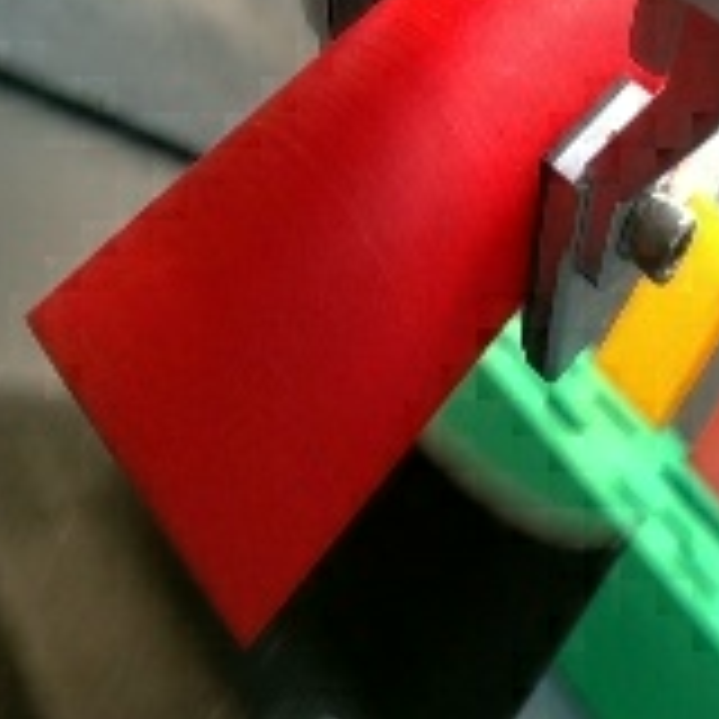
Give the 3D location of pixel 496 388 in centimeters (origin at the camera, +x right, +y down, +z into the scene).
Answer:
(5.4, 0.9, 27.4)

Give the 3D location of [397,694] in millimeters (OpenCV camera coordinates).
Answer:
(9, 59, 164)

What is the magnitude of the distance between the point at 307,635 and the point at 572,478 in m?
0.12

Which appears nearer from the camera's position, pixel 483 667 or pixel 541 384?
pixel 483 667

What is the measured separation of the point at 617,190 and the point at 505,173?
1.7 centimetres

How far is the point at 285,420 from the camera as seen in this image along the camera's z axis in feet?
0.32

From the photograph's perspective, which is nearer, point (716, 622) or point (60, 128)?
point (716, 622)

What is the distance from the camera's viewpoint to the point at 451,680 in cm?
15.6

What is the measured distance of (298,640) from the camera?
0.566ft

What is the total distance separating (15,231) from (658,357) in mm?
333

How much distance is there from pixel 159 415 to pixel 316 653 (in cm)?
9.5

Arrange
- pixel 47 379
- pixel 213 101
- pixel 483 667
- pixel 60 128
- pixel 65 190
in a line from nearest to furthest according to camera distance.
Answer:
pixel 483 667 → pixel 47 379 → pixel 65 190 → pixel 60 128 → pixel 213 101

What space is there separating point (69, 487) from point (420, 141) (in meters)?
0.11

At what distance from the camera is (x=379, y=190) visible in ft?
0.33

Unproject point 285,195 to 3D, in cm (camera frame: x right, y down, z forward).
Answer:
(-1.0, -1.7, 10.0)

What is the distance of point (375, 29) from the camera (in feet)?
0.37

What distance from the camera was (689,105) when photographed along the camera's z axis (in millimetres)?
92

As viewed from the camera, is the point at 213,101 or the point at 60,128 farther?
the point at 213,101

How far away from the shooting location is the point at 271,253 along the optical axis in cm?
9.7

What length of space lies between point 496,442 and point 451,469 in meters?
0.12

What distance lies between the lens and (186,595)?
16.3 cm

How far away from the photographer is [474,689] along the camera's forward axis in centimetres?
15.3

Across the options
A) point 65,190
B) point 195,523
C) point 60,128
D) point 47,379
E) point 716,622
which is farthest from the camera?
point 60,128
